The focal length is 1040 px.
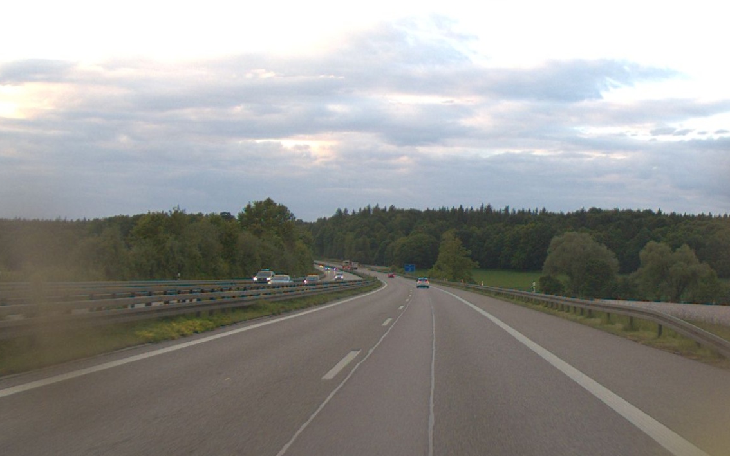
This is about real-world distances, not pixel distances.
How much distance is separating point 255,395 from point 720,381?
6.89 metres

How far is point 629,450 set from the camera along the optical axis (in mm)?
9066

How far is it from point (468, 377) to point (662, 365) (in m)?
4.34

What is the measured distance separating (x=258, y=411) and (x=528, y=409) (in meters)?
3.10

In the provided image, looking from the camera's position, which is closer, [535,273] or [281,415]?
[281,415]

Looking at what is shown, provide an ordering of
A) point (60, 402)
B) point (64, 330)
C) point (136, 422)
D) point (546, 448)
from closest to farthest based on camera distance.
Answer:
point (546, 448) < point (136, 422) < point (60, 402) < point (64, 330)

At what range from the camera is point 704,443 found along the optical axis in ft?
31.0

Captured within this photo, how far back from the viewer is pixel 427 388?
14221mm

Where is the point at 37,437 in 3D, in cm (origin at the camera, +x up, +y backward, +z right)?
(-188, -999, -305)

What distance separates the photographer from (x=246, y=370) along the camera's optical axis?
16843mm

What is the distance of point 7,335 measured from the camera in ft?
59.9

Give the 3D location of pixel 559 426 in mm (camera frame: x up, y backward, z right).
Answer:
(-1951, -10489, 1997)

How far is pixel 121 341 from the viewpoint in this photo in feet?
73.9

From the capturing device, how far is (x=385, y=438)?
9732 mm

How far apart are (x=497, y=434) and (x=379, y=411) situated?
81.9 inches

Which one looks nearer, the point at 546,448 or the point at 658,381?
the point at 546,448

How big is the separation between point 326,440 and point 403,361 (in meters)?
9.09

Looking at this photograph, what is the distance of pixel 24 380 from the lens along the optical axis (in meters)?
15.5

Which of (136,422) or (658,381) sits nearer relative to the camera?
(136,422)

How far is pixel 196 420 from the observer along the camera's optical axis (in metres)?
11.1

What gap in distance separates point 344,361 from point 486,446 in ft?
31.2

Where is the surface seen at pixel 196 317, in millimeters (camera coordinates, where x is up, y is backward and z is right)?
(-2586, -31779, -5041)

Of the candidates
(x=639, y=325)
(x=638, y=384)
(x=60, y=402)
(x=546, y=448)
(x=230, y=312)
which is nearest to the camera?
(x=546, y=448)
